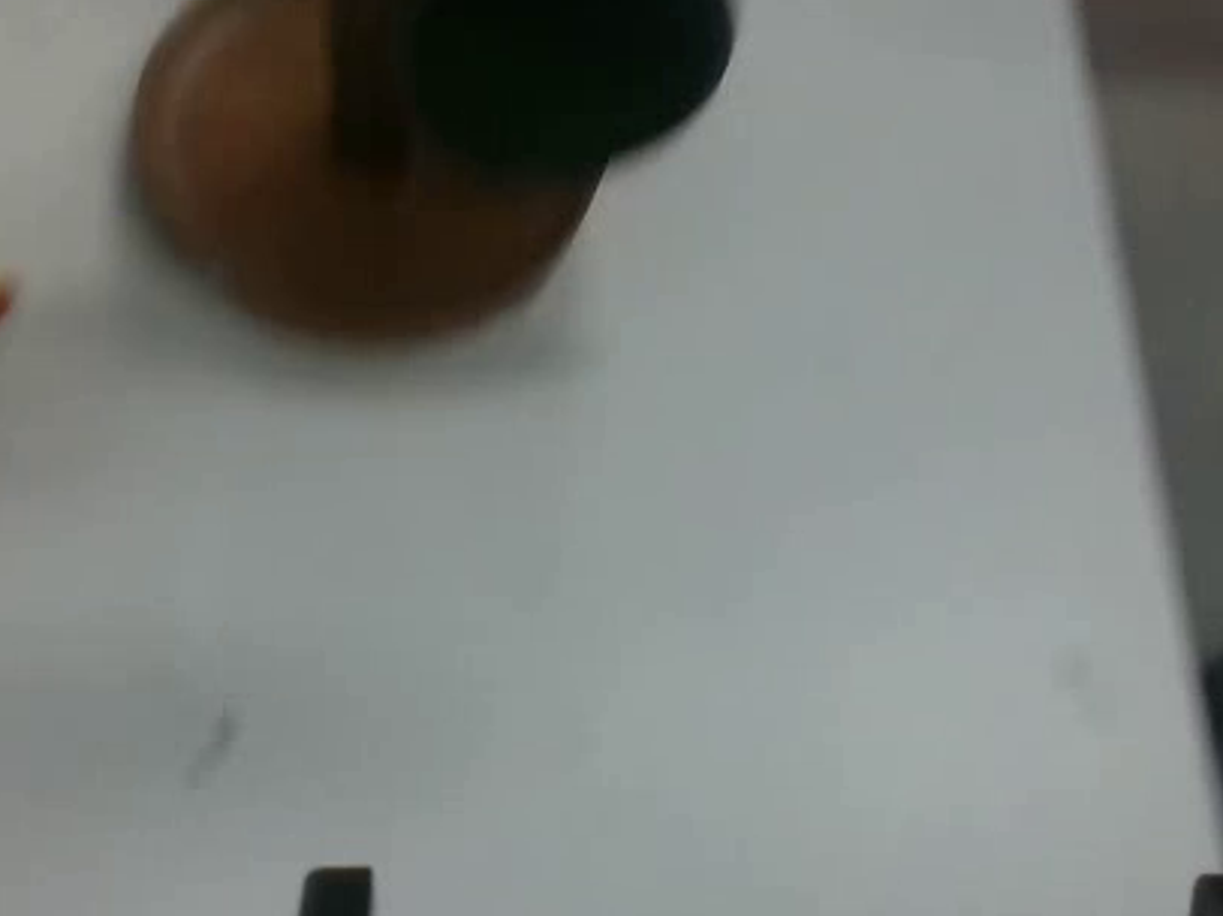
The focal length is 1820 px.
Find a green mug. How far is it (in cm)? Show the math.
Pixel: (567, 37)
Opposite edges: (408, 25), (733, 25)
Apparent size = 733 - 408 = 325 px
Actual size ≈ 8.6 cm
Depth = focal length × actual size / apparent size = 1820 × 8.6 / 325 = 48.2 cm
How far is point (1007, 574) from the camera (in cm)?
53.2
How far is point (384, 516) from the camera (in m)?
0.534
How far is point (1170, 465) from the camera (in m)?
1.260
